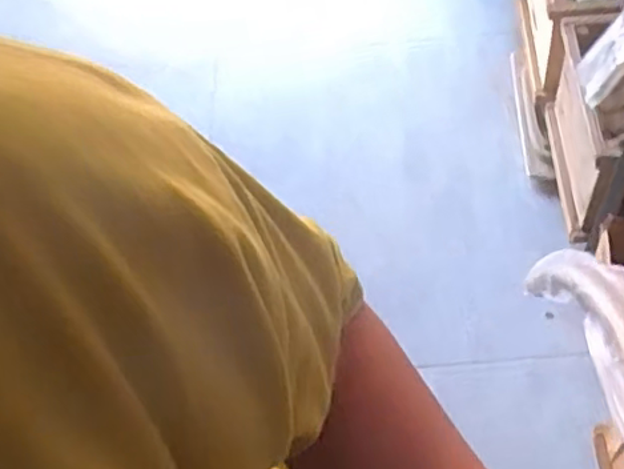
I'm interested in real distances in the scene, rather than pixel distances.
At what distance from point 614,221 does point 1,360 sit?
1135mm

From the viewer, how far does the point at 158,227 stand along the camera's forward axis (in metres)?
0.185

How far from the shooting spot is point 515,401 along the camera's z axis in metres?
1.323

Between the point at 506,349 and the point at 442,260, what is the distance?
0.290 m

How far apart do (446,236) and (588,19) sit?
1.940ft

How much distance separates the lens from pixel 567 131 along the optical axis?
1.437m

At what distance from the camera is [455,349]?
1.436 meters

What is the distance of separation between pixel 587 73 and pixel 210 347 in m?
0.971

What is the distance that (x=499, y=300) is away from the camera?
1.495 meters

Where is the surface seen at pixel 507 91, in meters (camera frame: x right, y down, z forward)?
(0.511, -0.372, 1.886)

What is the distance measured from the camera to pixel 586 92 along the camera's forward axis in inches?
41.13

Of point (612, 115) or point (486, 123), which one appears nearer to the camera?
point (612, 115)

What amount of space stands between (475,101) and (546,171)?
51.3cm

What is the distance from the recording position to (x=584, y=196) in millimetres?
1290

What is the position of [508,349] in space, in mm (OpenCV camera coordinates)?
(380, 220, 1402)

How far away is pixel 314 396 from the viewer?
28.1cm

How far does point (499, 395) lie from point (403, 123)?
89.2cm

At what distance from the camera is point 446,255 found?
164.4 centimetres

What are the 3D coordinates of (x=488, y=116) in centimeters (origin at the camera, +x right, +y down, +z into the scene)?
(46.4, -30.7, 189.9)
